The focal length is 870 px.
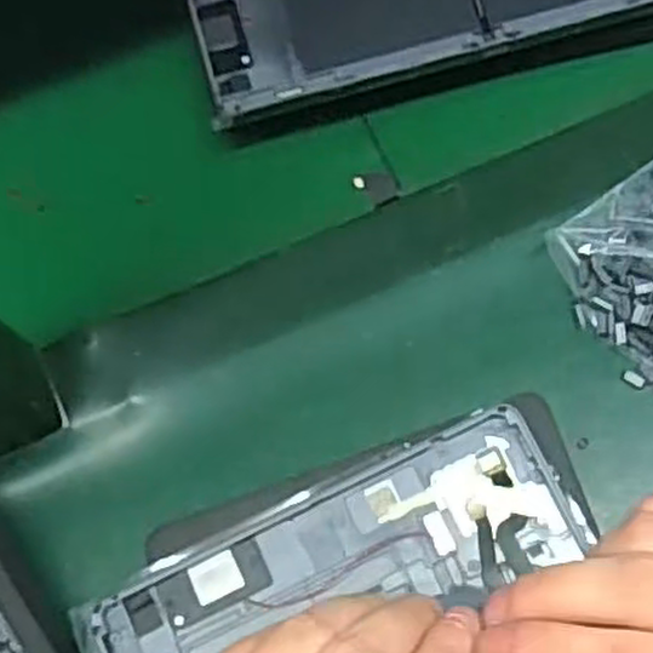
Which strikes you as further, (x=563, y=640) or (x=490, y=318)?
(x=490, y=318)

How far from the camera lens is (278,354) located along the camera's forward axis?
1.287 feet

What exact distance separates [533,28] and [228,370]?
210 mm

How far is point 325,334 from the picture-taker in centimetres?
39.4

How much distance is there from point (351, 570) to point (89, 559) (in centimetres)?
13.2

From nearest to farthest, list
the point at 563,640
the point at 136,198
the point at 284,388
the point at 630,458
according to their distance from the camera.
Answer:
the point at 563,640, the point at 630,458, the point at 284,388, the point at 136,198

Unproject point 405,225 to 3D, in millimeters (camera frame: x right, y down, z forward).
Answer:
(37, -44, 410)

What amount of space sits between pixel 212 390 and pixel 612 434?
0.562 ft

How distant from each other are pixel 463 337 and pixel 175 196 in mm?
150

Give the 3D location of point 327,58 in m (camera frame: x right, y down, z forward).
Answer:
(0.004, -0.119, 0.431)

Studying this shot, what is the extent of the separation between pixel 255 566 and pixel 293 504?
25 mm

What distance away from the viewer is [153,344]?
398 mm

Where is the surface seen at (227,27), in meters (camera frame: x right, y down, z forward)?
(-0.041, -0.132, 0.442)

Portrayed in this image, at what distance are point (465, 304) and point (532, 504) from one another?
116 millimetres

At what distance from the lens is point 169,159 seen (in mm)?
443

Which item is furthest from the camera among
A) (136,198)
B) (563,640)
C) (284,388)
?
(136,198)

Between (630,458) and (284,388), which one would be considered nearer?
(630,458)

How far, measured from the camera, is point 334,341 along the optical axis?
39.2 cm

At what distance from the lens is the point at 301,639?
0.728 ft

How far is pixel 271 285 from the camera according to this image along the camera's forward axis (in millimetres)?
408

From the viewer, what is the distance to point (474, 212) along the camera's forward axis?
0.402 meters

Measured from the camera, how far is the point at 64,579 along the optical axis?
37.6 centimetres
